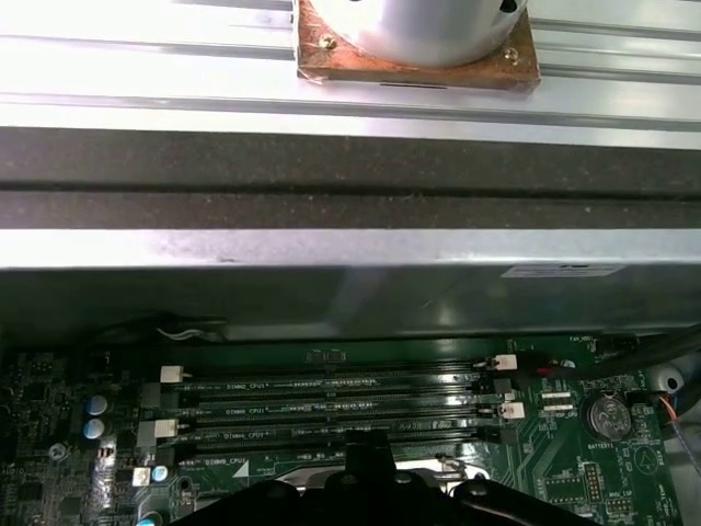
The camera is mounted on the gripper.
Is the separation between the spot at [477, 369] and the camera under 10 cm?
no
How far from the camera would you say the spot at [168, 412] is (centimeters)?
18.0 cm
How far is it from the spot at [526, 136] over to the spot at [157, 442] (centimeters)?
26.5 cm
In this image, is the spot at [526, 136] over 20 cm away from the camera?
yes
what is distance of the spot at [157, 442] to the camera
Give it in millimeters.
169 mm
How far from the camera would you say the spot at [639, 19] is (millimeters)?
316 mm
